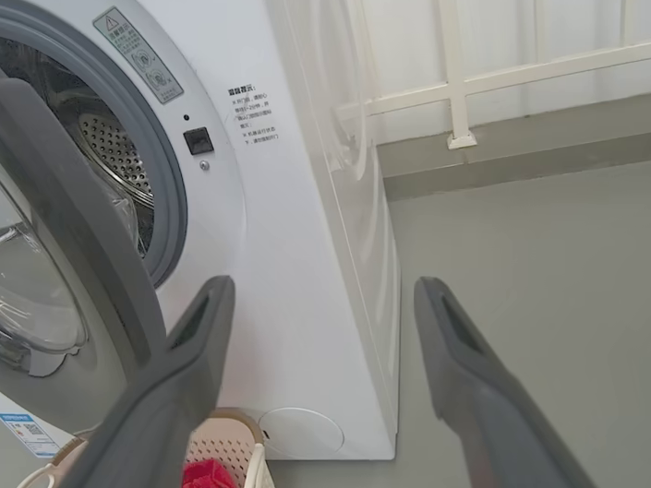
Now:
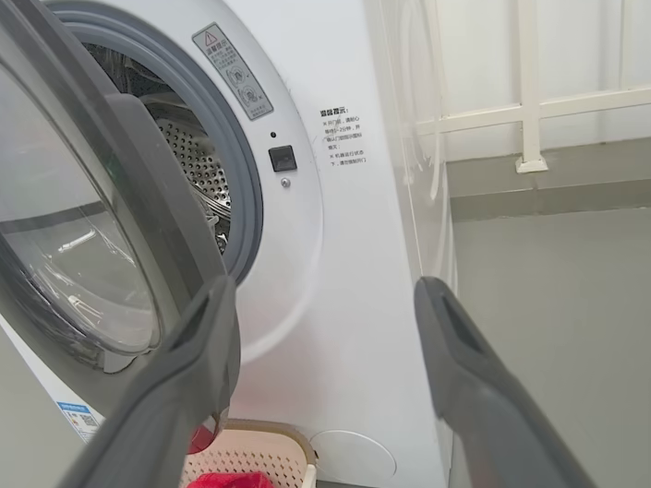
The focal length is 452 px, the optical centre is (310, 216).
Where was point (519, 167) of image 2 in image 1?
[450, 143]
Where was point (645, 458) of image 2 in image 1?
[574, 402]
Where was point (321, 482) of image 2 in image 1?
[273, 461]
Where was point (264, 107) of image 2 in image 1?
[174, 90]
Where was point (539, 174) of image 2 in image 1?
[469, 149]
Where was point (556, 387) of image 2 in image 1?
[492, 347]
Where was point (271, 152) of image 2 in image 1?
[187, 135]
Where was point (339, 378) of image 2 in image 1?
[278, 356]
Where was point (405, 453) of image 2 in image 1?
[349, 422]
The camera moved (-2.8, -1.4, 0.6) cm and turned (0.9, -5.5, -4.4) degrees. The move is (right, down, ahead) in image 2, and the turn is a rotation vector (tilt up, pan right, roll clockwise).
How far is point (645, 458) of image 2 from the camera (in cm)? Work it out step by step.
Same point in image 1: (574, 402)
Lens distortion: too large to triangulate
Estimated depth ≈ 47.7 cm
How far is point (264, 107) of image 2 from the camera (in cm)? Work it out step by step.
Same point in image 1: (174, 90)
Lens distortion: small
With the camera's turn undone = (174, 90) rotated by (-0.9, 5.5, 4.4) degrees = (230, 92)
Shift in x = 230 - 264 = -34 px
Pixels from centre = 230 - 310 = -80 px
Depth = (focal length * move right - pixels from centre * move ahead) / shift = (452 * (-2.8) - (-80) * 0.6) / (-34) = (-1265.6 - (-48)) / (-34) = -1217.6 / (-34) = 35.8 cm
